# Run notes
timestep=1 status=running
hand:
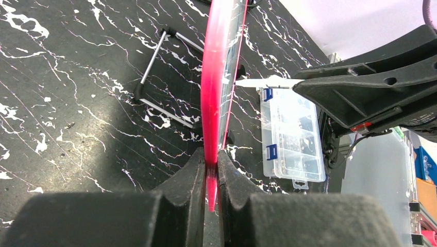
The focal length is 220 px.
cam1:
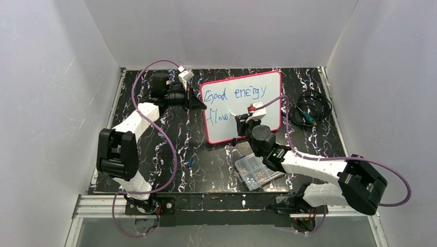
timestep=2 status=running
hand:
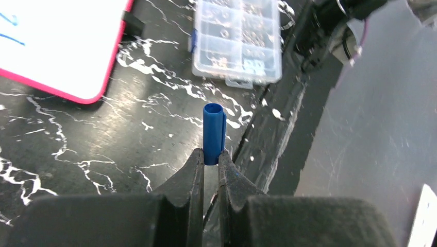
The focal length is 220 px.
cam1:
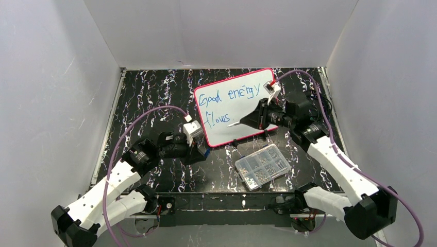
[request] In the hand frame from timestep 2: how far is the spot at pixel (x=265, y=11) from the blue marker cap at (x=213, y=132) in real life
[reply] 0.301 metres
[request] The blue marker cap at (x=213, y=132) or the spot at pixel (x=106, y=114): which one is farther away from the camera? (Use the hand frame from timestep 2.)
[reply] the spot at pixel (x=106, y=114)
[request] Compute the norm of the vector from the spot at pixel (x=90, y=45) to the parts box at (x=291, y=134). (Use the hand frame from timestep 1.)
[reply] 0.361 metres
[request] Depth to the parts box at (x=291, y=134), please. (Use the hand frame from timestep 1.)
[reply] 0.424 metres
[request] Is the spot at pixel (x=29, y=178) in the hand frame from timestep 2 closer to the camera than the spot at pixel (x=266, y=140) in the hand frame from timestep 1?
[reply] yes
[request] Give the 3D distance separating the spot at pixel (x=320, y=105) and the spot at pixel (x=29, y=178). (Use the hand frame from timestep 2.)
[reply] 0.453 metres
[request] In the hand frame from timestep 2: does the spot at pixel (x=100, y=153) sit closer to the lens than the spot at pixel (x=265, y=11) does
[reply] yes
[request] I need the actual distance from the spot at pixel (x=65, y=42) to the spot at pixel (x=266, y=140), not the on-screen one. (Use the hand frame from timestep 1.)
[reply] 0.347 metres
